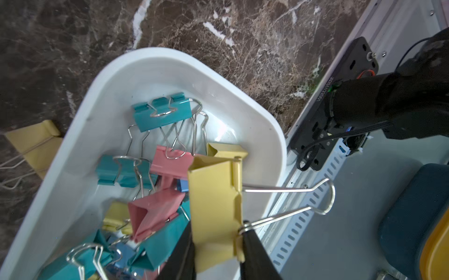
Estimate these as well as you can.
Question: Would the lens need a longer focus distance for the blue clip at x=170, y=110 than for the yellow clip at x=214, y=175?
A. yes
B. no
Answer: A. yes

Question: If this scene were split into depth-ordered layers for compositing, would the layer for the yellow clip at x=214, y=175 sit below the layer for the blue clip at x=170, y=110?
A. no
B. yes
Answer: A. no

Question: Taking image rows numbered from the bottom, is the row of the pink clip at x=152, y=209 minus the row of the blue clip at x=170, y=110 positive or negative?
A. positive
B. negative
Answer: B. negative

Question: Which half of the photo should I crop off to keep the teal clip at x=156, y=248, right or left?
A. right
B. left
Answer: A. right

